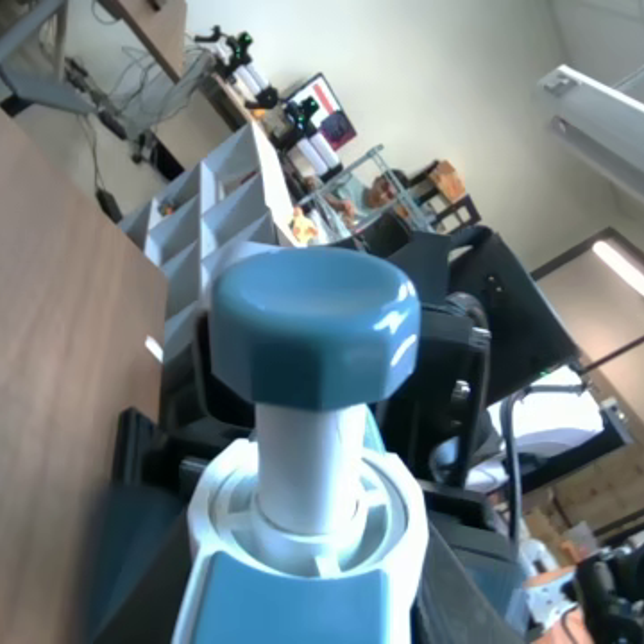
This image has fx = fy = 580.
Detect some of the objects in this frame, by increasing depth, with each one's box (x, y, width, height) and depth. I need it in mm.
black monitor: [449, 233, 129, 171], 208 mm
white storage shelf: [120, 123, 173, 238], 1875 mm
computer screen: [290, 73, 66, 77], 3648 mm

